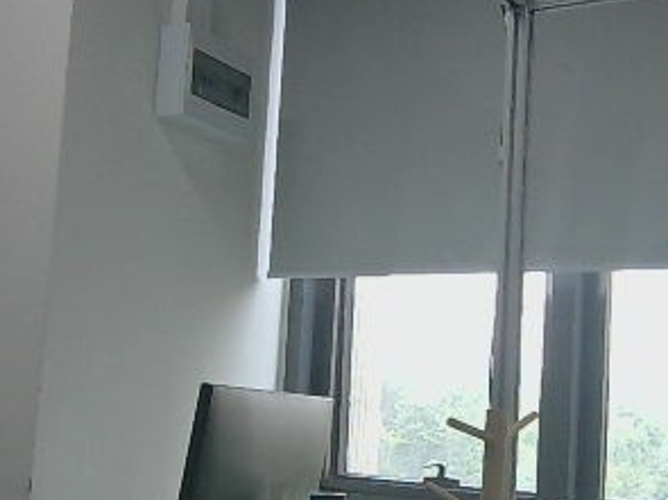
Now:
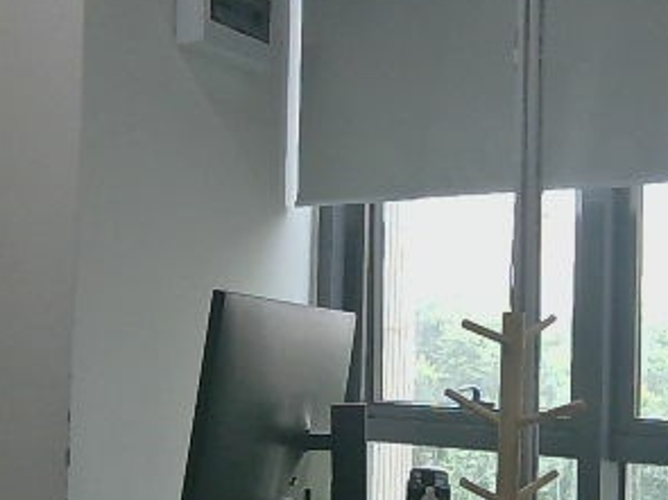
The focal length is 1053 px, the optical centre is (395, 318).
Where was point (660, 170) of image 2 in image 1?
[629, 259]
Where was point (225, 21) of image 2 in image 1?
[205, 96]
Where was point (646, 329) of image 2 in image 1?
[611, 409]
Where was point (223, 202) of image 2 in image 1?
[195, 273]
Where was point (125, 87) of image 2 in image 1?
[104, 156]
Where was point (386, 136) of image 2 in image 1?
[360, 213]
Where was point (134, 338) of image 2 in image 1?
[101, 407]
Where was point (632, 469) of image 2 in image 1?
out of view
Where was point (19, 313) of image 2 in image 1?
out of view
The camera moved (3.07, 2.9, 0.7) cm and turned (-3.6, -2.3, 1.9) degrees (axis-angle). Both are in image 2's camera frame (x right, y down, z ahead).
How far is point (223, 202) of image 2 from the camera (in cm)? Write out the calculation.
In image 1: (195, 273)
Lens distortion: small
Corrected for the turn = (195, 273) rotated by (3.6, 2.3, -1.9) degrees = (235, 213)
Parallax in x = 235 − 223 = 12 px
Pixels from centre = 235 − 395 = -160 px
Depth = (focal length × move right − pixels from centre × move ahead) / parallax = (1053 × 3.07 − (-160) × 0.7) / 12 = (3232.71 − (-112)) / 12 = 3344.71 / 12 = 278.7 cm
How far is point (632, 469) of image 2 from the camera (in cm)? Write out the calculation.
In image 1: out of view, so can't triangulate
Estimated depth ≈ 277.0 cm
